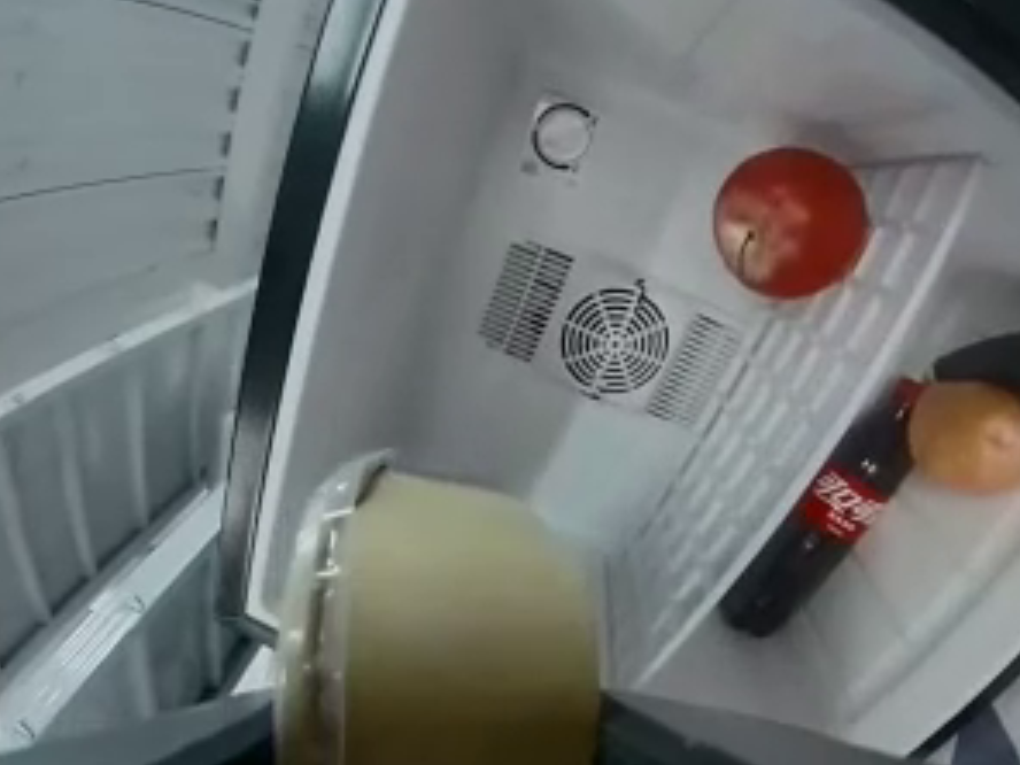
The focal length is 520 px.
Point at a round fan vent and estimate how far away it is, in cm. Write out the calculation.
Pixel: (615, 346)
Edges: (606, 287), (624, 396)
Size in pixels = √((624 − 606)² + (396 − 287)²) = 110 px
True size ≈ 8.3 cm
Depth = focal length × true size / size in pixels = 520 × 8.3 / 110 = 39.2 cm
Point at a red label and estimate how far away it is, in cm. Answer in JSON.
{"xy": [832, 504], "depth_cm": 33.6}
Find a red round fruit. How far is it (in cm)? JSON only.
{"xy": [794, 218], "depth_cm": 21.4}
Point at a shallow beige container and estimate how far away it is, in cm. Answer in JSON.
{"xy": [449, 721], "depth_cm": 7.3}
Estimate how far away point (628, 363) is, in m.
0.38
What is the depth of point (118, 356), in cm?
89.9
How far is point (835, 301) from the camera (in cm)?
23.7
